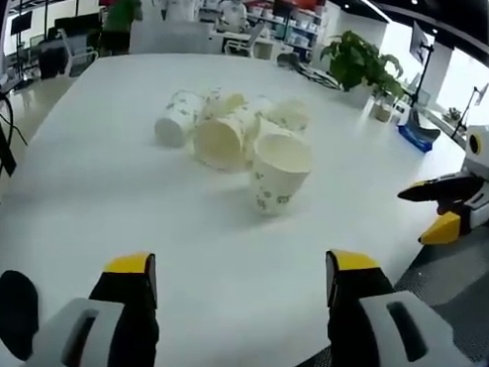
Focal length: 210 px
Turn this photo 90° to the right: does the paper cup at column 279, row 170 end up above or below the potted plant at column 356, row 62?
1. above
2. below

1

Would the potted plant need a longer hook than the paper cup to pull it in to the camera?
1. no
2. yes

2

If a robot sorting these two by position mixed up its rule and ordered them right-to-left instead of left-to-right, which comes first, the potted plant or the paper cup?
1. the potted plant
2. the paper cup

1

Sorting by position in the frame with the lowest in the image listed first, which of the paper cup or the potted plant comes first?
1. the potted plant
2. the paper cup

2

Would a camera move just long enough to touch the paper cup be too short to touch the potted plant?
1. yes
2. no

1

